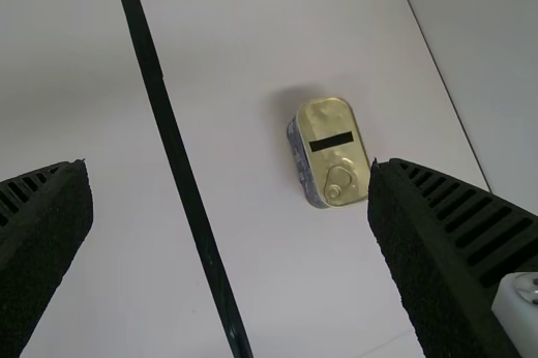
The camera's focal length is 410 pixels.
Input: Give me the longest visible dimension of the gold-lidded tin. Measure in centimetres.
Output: 9.9 centimetres
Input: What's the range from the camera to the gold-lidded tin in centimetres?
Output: 37.0 centimetres
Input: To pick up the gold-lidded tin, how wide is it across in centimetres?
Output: 6.7 centimetres
